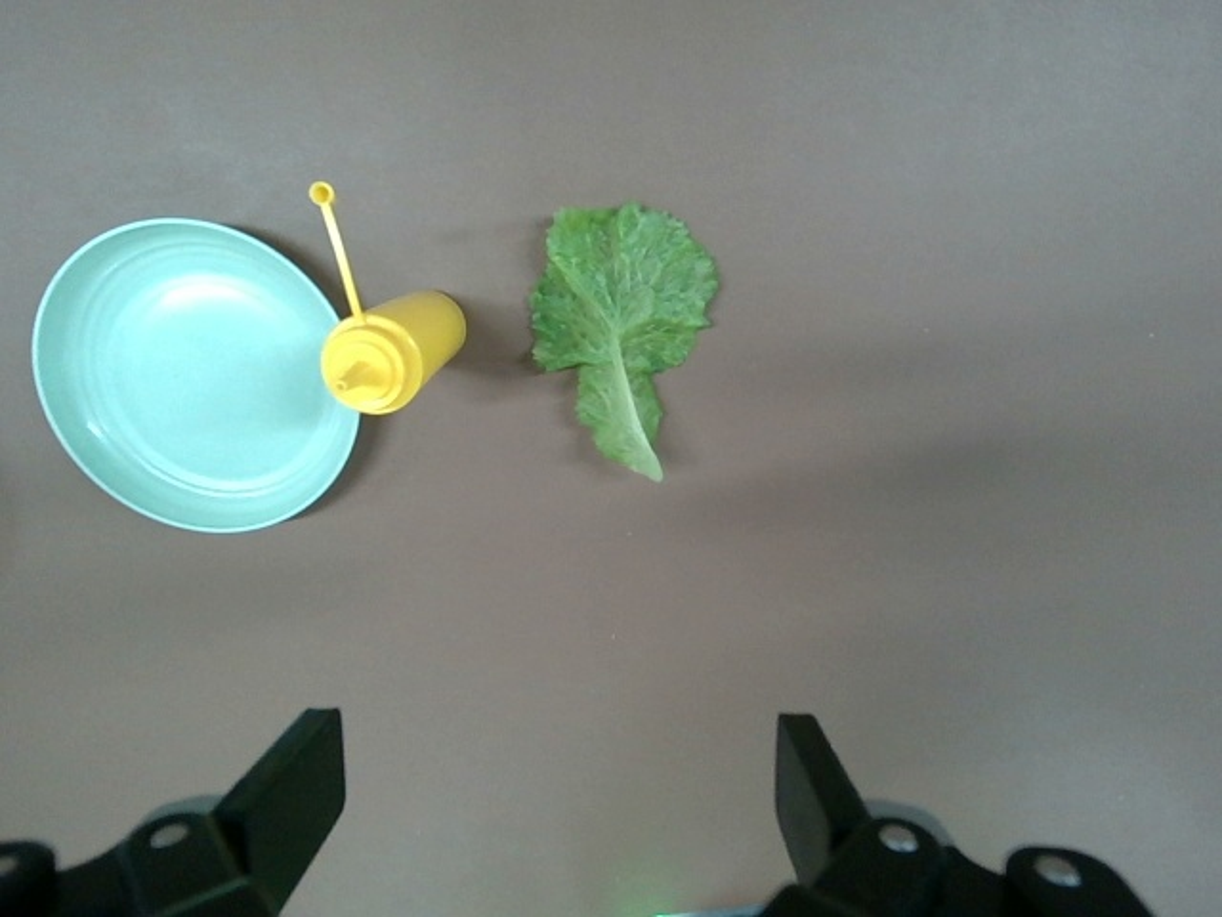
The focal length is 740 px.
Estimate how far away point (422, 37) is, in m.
0.429
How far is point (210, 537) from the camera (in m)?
0.515
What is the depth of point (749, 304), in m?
0.482
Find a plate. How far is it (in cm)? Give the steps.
Location: (180, 333)
Opposite edges: (159, 219), (225, 531)
Size in the image = sqrt((225 - 159)^2 + (531 - 219)^2) = 319 px
Real size ≈ 19.7 cm
Distance from the camera = focal length * real size / size in the image = 740 * 19.7 / 319 = 45.7 cm
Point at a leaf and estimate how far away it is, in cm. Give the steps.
Location: (625, 287)
Opposite edges: (584, 422), (649, 208)
Size in the image = sqrt((649 - 584)^2 + (422 - 208)^2) = 224 px
Real size ≈ 13.9 cm
Distance from the camera = focal length * real size / size in the image = 740 * 13.9 / 224 = 45.9 cm
